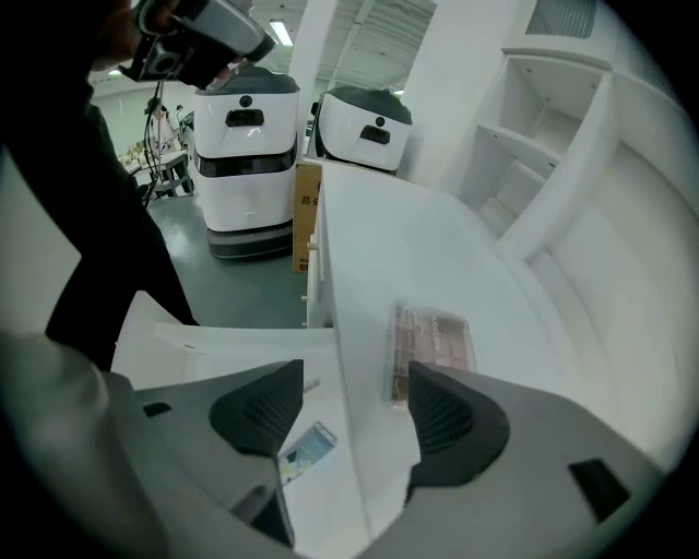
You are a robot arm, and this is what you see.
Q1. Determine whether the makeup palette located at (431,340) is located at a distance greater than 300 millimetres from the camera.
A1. No.

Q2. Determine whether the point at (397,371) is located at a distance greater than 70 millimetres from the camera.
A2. Yes.

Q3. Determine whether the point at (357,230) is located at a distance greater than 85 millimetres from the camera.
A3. Yes.

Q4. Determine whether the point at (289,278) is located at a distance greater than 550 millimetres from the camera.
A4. Yes.

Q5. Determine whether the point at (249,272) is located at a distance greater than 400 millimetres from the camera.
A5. Yes.

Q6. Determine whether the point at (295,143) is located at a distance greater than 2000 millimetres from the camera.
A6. No.

